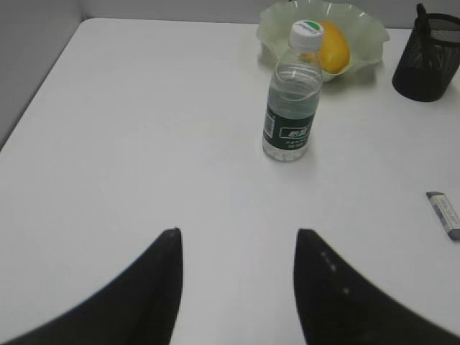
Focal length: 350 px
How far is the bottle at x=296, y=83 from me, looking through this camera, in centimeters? Its depth is about 37.2 cm.
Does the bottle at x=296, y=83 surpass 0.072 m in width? no
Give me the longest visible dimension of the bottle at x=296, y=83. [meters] About 0.171 m, I think.
